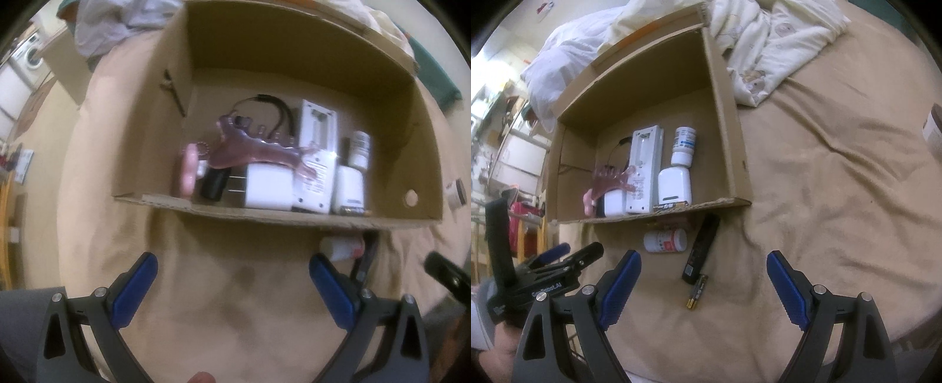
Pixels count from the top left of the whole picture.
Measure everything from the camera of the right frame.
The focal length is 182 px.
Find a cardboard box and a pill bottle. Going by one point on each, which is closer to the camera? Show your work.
Cardboard box: pixel (724, 117), depth ≈ 10.7 cm
Pill bottle: pixel (664, 241), depth ≈ 19.4 cm
Depths: 10.7 < 19.4
Answer: cardboard box
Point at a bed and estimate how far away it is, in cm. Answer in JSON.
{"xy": [838, 176], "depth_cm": 15.5}
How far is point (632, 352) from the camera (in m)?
0.189
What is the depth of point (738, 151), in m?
0.140
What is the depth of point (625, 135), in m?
0.272
